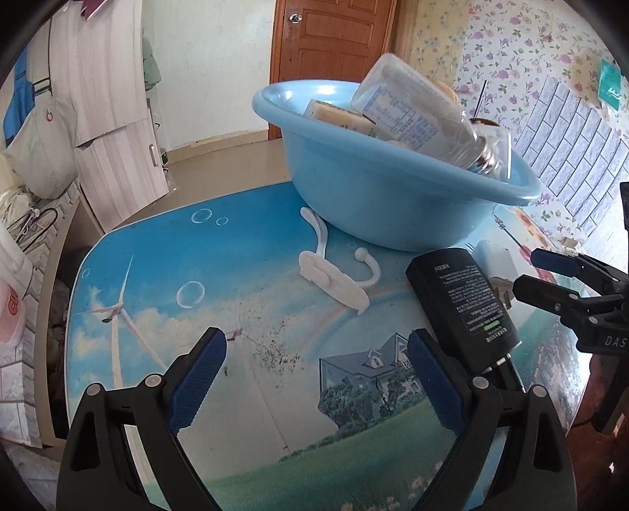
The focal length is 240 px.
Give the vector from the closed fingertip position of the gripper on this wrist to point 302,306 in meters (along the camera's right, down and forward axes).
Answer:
(-0.008, -0.009, 0.015)

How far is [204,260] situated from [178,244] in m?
0.032

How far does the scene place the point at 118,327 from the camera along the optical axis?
0.118 metres

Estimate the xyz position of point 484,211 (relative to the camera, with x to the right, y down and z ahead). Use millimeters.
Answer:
(106, -32, 122)

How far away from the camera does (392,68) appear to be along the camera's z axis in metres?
0.084

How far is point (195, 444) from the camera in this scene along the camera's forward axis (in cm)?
8.5

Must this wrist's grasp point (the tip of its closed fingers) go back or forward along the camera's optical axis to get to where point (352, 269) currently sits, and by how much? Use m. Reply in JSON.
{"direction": "forward", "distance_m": 0.037}

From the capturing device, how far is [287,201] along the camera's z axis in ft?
0.692

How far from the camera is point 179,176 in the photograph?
1.143m

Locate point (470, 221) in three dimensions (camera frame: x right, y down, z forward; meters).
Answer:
(0.101, -0.027, 0.133)

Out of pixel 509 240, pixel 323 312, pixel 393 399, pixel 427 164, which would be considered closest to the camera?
pixel 427 164

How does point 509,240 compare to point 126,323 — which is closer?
point 126,323

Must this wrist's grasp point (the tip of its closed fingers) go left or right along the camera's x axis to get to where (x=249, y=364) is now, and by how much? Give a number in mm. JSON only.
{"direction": "left", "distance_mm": 35}

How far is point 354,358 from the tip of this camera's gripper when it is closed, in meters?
0.028

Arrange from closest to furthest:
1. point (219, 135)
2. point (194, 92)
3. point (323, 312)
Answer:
point (323, 312), point (194, 92), point (219, 135)

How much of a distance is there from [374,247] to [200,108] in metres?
1.466

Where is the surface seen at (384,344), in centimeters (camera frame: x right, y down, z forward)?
(4.0, 4.8, 13.3)

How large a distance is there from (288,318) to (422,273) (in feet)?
0.288

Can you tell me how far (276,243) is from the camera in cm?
17.7

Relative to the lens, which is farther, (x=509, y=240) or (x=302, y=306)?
(x=509, y=240)

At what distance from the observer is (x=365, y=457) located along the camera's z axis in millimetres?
90

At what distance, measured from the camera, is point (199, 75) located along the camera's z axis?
36.18 inches

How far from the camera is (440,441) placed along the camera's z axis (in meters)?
0.093

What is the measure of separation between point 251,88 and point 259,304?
1519mm

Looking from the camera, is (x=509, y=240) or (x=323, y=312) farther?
(x=509, y=240)

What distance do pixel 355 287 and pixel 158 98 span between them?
1497 mm

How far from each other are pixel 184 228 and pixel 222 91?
4.574 feet
